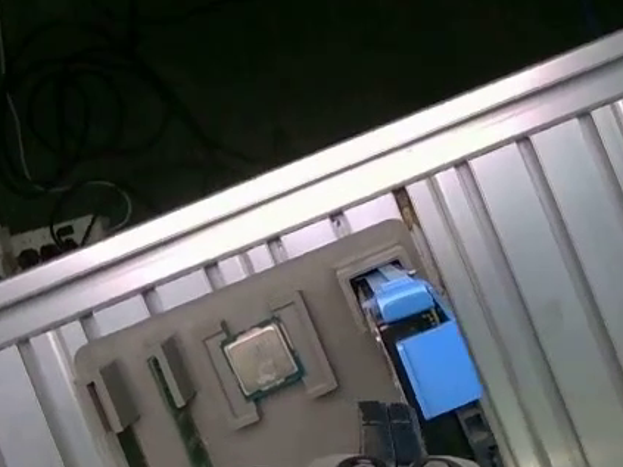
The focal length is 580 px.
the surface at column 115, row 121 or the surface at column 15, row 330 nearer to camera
the surface at column 15, row 330
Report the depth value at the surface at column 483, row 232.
0.341 m
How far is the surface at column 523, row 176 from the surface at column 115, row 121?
1.004 m
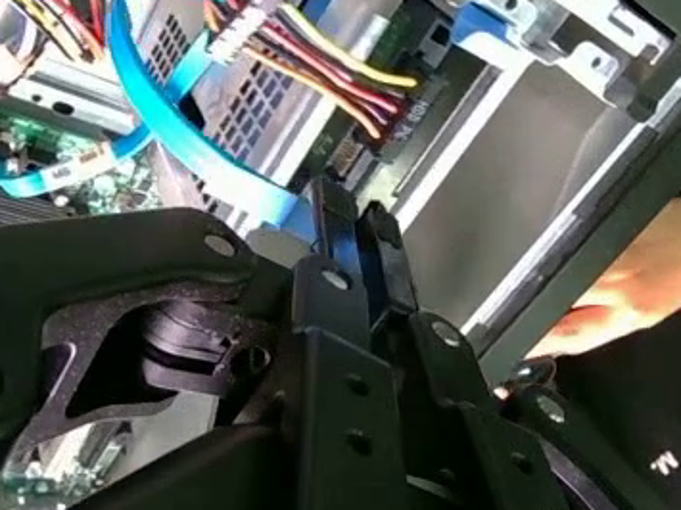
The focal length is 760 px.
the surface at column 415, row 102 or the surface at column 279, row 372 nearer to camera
the surface at column 279, row 372
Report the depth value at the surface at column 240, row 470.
0.081 m
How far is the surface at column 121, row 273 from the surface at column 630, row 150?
0.166 m
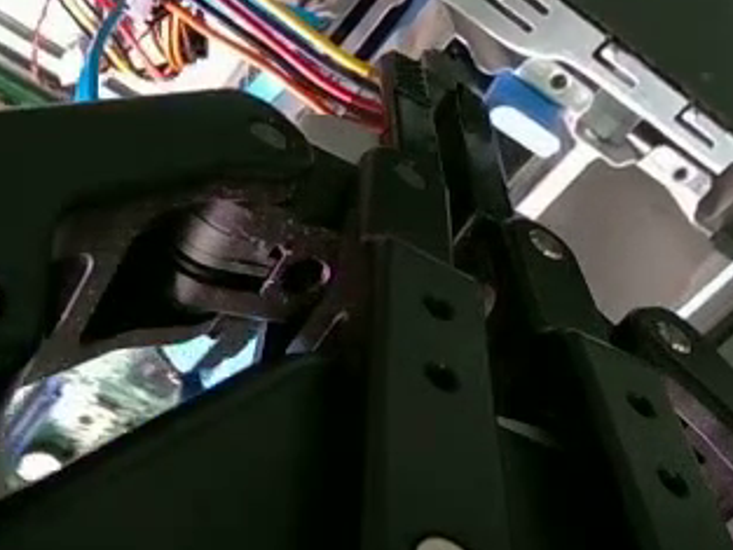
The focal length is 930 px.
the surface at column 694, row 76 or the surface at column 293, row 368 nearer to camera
the surface at column 293, row 368
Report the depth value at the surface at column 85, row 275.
0.094 m
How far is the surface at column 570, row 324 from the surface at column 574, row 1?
0.066 m
